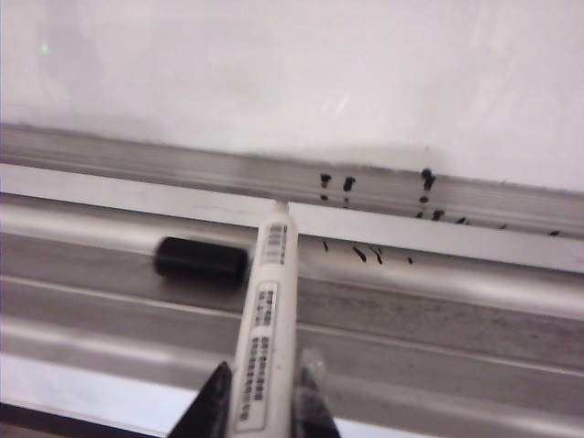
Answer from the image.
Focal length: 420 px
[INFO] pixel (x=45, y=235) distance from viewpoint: 19 centimetres
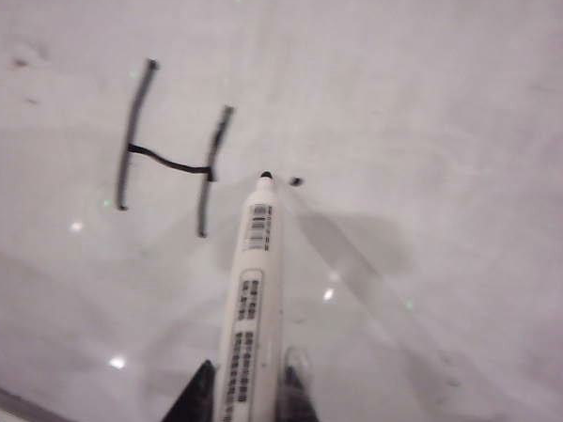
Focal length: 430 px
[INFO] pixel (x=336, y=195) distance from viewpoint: 18 centimetres
